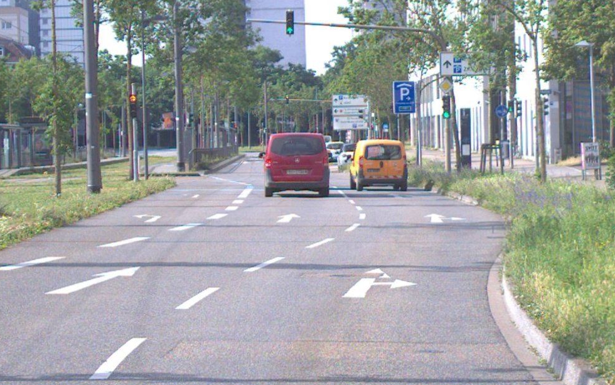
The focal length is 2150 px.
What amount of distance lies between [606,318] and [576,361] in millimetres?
596

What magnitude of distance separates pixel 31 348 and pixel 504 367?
357 cm

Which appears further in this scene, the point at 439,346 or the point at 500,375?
the point at 439,346

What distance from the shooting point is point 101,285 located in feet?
74.2

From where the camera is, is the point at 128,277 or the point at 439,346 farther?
the point at 128,277

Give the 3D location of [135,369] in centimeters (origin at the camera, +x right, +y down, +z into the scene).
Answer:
(-115, 118, 1444)

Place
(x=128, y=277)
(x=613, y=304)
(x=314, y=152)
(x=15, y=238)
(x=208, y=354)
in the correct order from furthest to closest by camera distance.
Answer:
1. (x=314, y=152)
2. (x=15, y=238)
3. (x=128, y=277)
4. (x=613, y=304)
5. (x=208, y=354)

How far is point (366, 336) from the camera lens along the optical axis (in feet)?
55.8

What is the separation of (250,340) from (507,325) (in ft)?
8.23

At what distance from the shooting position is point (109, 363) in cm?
1481

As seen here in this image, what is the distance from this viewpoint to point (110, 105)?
58495 mm

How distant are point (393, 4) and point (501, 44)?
5.41 m

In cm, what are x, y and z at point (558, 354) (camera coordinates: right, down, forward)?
(180, 116, 1545)

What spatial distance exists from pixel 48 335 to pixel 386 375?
12.7 feet

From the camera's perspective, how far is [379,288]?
22520 mm

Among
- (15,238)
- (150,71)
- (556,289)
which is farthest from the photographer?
(150,71)

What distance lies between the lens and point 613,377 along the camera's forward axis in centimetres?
1268

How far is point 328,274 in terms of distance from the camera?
974 inches

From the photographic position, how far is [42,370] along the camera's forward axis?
14229 millimetres

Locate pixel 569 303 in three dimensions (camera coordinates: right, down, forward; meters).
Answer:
(2.03, 0.86, 16.70)

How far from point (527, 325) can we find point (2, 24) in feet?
75.8

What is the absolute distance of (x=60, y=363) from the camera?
14.8 m
